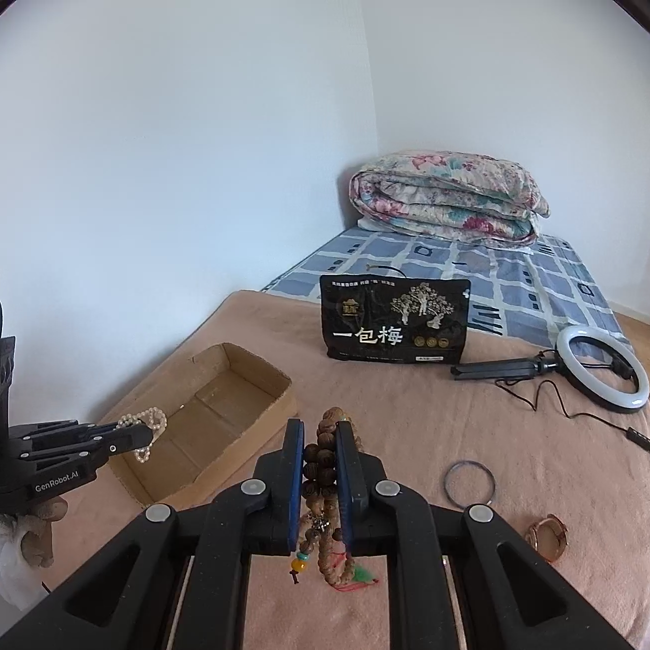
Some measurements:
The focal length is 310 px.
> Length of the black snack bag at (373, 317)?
About 23.1 cm.
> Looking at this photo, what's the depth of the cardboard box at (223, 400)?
The cardboard box at (223, 400) sits about 46.2 cm away.
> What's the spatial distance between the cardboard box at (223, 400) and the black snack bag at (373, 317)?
That's roughly 26.9 cm.
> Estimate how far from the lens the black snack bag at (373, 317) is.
47.6 cm from the camera.
